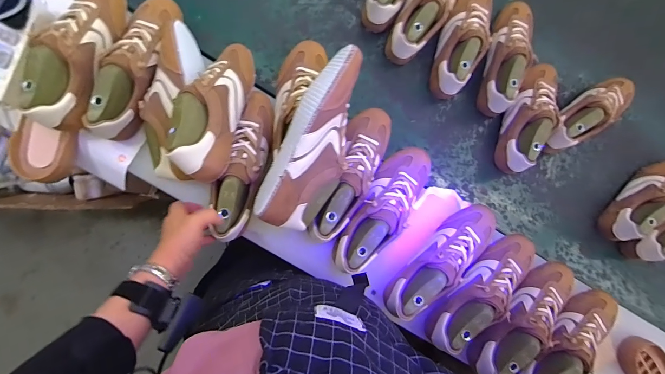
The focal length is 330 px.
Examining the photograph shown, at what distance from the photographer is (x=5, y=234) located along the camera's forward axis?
1.275m

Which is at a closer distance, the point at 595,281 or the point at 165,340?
the point at 165,340

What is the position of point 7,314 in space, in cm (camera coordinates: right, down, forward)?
(-133.4, 52.3, 136.1)

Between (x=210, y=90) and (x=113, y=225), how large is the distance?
1.085 m

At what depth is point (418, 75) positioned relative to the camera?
0.706 metres

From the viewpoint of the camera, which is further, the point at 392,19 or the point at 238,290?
the point at 392,19

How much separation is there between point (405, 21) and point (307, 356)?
0.625 meters

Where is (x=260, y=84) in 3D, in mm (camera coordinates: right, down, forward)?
(-142, -201, 650)

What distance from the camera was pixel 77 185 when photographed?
0.985 metres

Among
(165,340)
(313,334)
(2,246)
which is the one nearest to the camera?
(313,334)

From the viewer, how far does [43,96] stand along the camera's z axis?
0.471m

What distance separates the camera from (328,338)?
9.88 inches

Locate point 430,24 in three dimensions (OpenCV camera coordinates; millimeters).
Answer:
(189, -314, 641)

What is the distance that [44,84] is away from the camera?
47.0 centimetres

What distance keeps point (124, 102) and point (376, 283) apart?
0.520m

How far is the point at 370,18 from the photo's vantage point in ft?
2.137

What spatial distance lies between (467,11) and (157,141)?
65.5 centimetres

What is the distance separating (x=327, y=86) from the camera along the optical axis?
17.05 inches

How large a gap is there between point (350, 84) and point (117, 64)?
1.164 feet

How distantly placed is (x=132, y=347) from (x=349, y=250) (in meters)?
0.306

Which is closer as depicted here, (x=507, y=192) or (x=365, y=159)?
(x=365, y=159)

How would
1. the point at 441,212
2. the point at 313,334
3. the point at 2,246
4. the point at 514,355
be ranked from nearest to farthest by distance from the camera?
the point at 313,334
the point at 514,355
the point at 441,212
the point at 2,246

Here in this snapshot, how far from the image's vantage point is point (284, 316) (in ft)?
0.885
